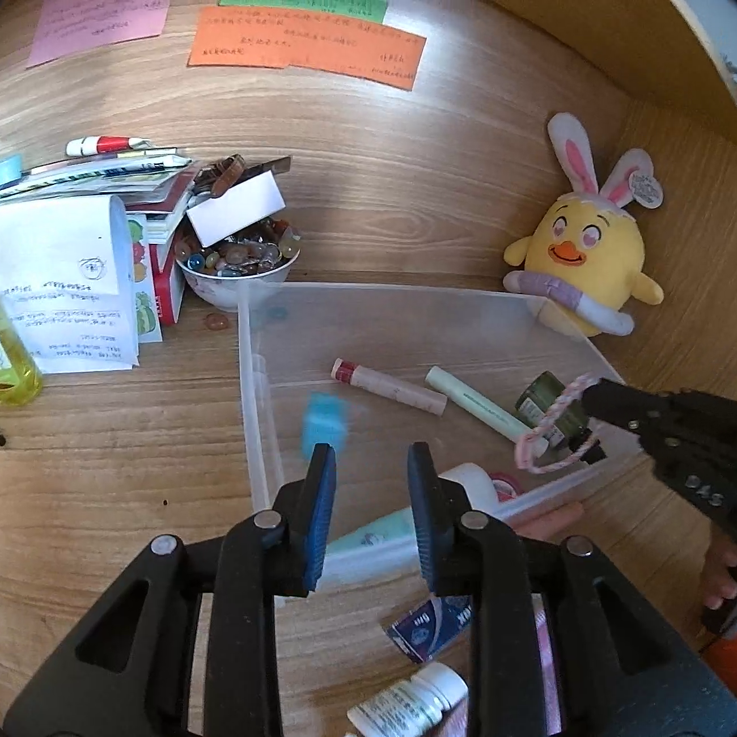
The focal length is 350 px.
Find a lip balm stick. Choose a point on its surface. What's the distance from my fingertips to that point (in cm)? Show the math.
Where the fingertips would meet: at (375, 460), depth ~ 13.1 cm
Lip balm stick: at (354, 375), depth ~ 24.1 cm
Forward = object depth - fingertip depth = 24.1 - 13.1 = 11.0 cm
Right of the fingertips ~ -1.5 cm
Down from the fingertips ~ -3.0 cm
Straight-line distance = sqrt(forward**2 + right**2 + down**2) = sqrt(11.0**2 + (-1.5)**2 + (-3.0)**2) = 11.5 cm
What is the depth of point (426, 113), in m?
0.277
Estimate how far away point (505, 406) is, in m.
0.275
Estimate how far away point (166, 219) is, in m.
0.188
